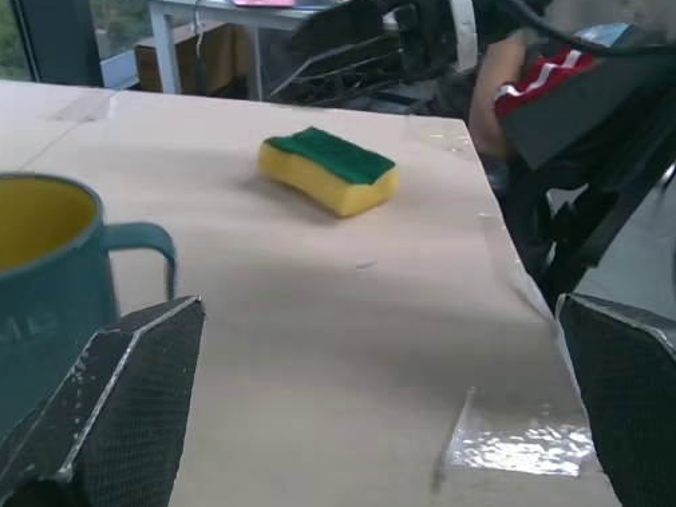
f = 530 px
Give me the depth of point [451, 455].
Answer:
225 mm
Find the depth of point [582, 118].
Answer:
851 mm
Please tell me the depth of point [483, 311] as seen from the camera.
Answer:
313 mm
